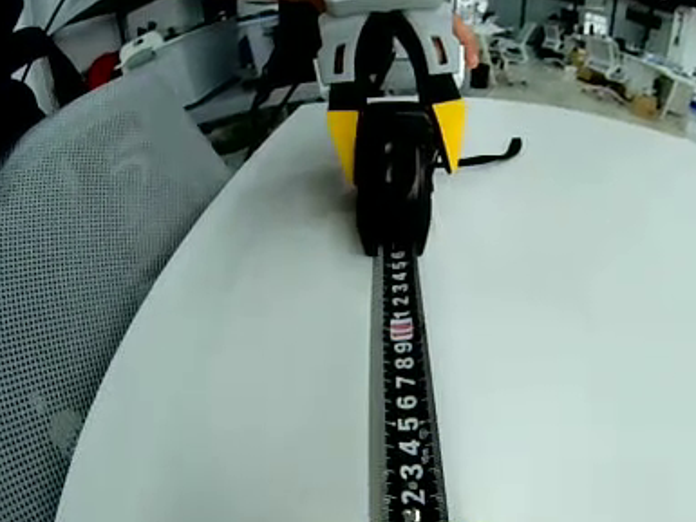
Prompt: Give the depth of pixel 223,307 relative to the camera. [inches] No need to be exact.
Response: Close to 9 in.

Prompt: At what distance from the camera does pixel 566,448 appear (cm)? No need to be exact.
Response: Its depth is about 13 cm.

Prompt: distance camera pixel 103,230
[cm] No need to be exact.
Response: Its depth is about 25 cm.

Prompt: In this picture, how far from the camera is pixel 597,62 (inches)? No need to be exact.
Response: About 137 in from the camera.

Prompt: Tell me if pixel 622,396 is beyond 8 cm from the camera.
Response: Yes

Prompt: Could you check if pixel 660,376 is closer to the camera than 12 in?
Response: Yes

